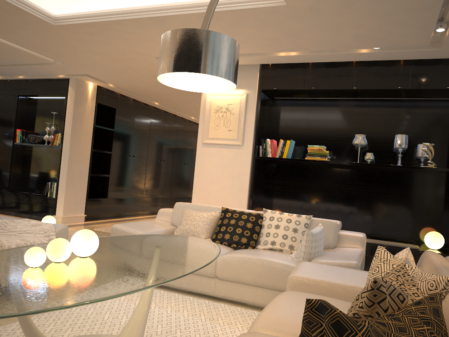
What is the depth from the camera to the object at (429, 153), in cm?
459.1
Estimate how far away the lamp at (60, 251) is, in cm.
188.5
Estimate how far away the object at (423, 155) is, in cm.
483.6
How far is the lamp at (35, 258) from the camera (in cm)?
175.7
